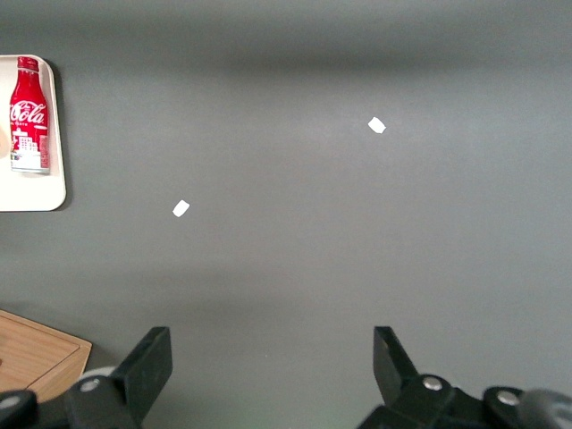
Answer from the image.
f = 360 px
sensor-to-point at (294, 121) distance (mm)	570
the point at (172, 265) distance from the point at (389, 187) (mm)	386
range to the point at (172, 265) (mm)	601
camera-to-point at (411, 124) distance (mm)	571
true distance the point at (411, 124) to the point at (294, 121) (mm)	188
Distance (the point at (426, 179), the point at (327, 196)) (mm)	165
